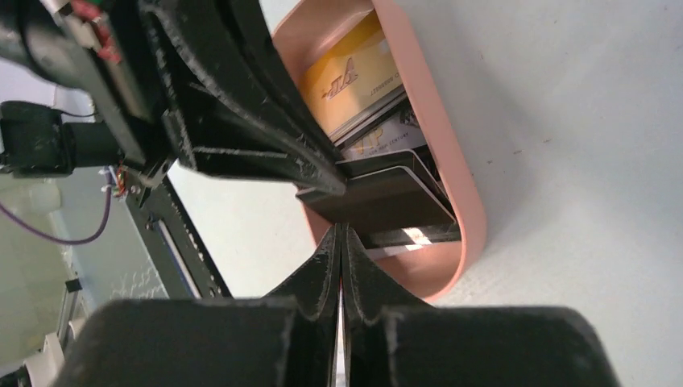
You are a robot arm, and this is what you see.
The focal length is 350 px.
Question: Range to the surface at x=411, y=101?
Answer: Approx. 6.8 inches

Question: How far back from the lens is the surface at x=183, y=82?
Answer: Approx. 5.2 inches

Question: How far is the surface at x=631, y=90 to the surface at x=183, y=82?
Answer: Approx. 7.5 inches

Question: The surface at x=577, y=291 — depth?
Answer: Approx. 6.9 inches

